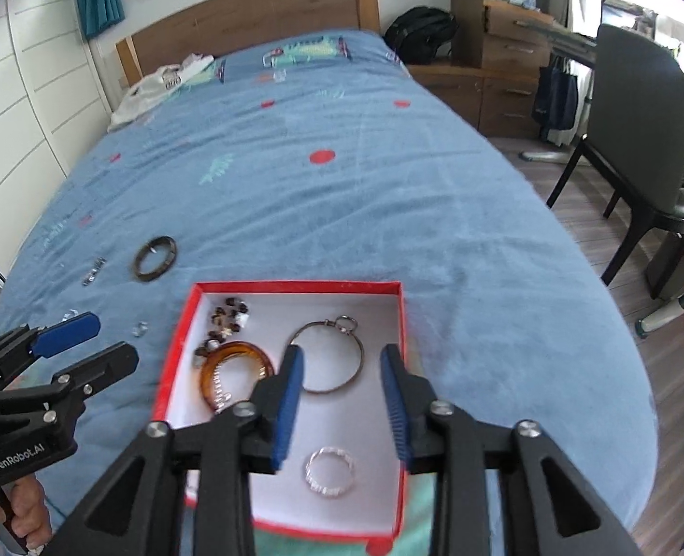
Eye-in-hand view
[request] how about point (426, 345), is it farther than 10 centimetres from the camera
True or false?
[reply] true
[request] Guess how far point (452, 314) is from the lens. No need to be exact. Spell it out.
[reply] twenty-five centimetres
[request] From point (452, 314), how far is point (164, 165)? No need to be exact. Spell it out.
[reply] sixty-four centimetres
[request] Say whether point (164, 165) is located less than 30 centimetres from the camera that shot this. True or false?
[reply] false
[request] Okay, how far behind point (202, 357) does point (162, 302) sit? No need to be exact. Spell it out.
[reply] four centimetres
